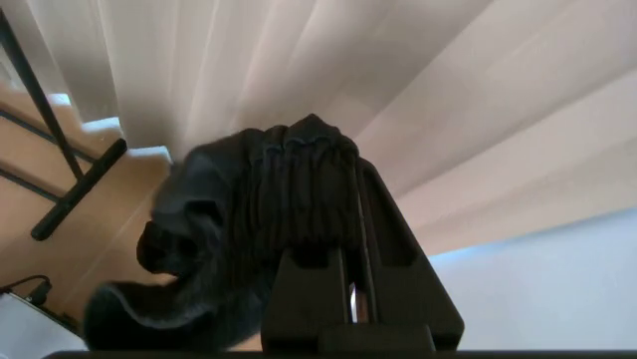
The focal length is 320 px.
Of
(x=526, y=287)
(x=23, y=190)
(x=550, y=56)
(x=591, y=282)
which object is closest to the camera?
(x=550, y=56)

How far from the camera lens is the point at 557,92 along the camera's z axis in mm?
445

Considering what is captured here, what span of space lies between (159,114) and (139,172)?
0.911 ft

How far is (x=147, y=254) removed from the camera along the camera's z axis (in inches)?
33.17

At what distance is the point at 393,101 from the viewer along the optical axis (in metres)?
0.566

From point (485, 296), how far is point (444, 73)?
52.6 cm

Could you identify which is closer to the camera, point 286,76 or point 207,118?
point 286,76

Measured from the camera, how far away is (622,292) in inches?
20.28

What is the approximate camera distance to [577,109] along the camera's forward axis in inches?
17.89

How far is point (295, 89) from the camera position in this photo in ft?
2.093

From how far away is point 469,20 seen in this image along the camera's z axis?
1.351 ft

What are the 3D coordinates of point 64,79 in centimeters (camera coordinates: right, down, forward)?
(-73.7, -29.2, 94.3)

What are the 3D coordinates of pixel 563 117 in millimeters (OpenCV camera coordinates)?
(365, -91, 472)

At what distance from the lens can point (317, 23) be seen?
19.48 inches

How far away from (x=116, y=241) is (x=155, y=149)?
0.363 meters

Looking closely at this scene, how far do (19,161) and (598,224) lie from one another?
1564mm

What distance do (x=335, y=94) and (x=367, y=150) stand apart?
5.96 inches

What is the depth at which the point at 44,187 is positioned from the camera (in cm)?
104.2

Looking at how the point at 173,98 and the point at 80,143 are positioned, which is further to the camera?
the point at 80,143

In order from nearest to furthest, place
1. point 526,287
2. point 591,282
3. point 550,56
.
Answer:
point 550,56 < point 591,282 < point 526,287

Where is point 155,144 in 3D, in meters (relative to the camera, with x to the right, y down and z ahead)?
(-0.591, -0.130, 1.197)

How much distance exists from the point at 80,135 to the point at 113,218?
0.336 m

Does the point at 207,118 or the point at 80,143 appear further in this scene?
the point at 80,143
